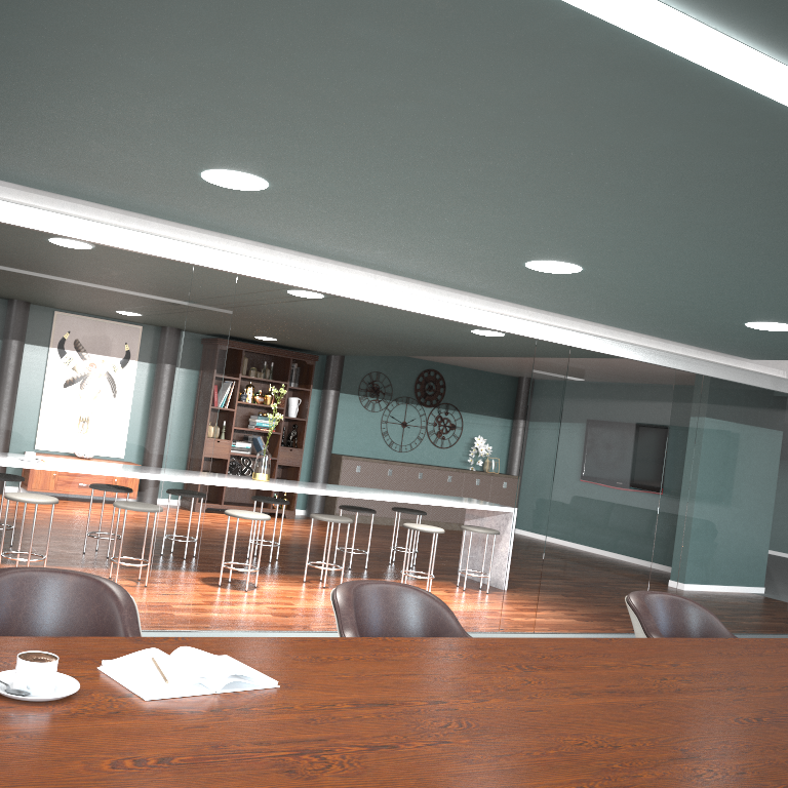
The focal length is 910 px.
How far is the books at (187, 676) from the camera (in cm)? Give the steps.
Opposite edges: (98, 668), (278, 686)
Actual span: about 33.0 cm
Apparent span = sqrt((278 - 98)^2 + (686 - 668)^2) = 181 px
Distance = focal length * actual span / apparent span = 910 * 33.0 / 181 = 165.9 cm
